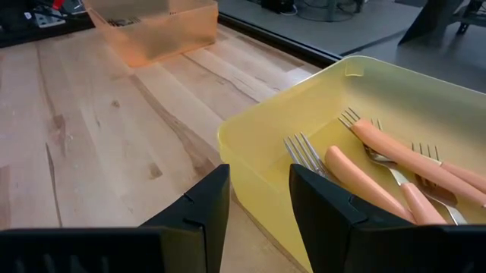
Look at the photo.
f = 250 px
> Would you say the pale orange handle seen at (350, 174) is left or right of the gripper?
Right.
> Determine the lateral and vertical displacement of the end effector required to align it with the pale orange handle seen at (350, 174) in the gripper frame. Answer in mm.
Right 77 millimetres; down 45 millimetres.
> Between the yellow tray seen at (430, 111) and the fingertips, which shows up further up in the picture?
The yellow tray seen at (430, 111).
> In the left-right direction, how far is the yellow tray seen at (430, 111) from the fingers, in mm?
Right 160 millimetres.
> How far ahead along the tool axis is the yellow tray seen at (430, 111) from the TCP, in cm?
12.0 centimetres.
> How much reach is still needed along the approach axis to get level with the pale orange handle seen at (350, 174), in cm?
8.1 centimetres.
